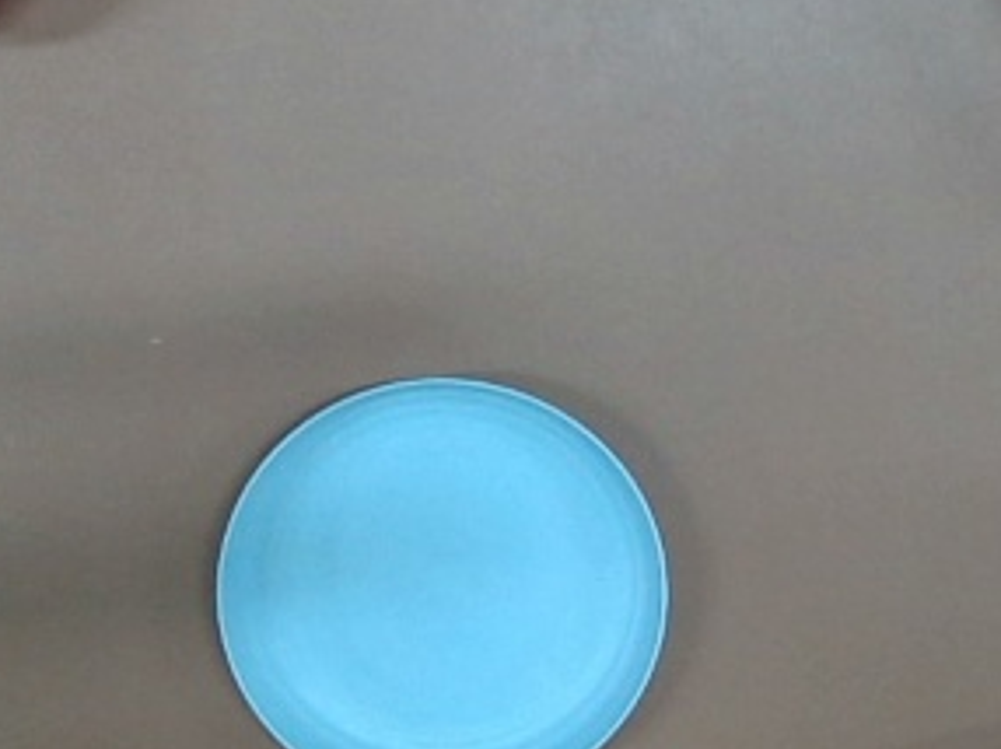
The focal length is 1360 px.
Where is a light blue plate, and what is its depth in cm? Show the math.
Pixel: (442, 593)
Opposite edges: (215, 595), (670, 595)
Apparent span = 670 - 215 = 455 px
True span ~ 20.6 cm
Depth = focal length * true span / apparent span = 1360 * 20.6 / 455 = 61.6 cm
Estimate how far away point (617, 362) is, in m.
0.608
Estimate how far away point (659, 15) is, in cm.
58.0
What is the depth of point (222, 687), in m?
0.633
